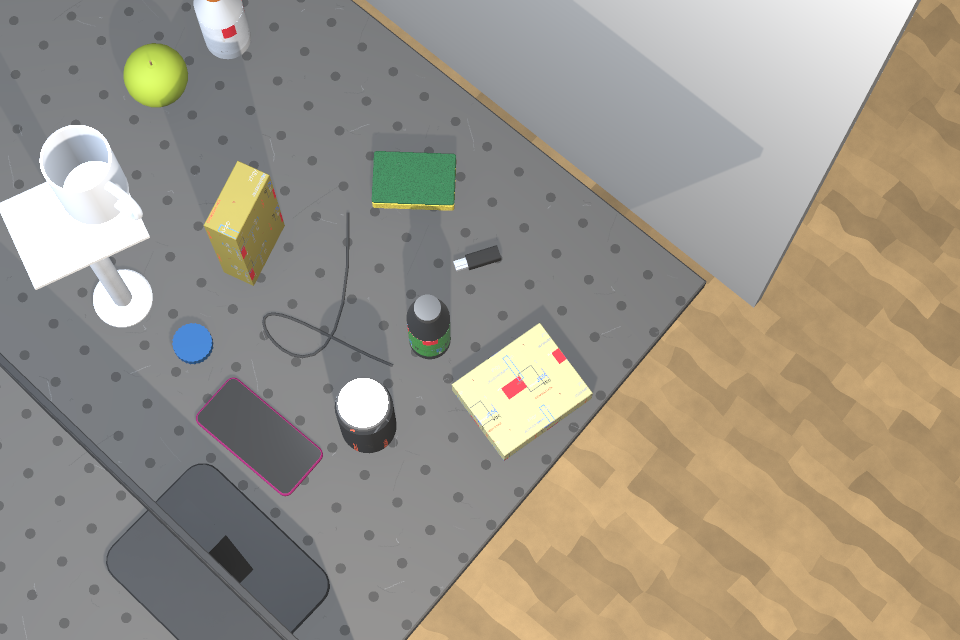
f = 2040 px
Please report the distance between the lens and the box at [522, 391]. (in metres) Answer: About 2.35 m.
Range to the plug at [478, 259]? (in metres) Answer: The plug at [478, 259] sits about 2.41 m away.
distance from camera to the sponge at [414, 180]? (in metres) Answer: Close to 2.42 m.
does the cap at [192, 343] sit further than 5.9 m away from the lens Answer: nope
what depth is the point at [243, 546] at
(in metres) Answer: Roughly 2.33 m from the viewpoint.
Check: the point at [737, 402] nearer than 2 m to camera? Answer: nope
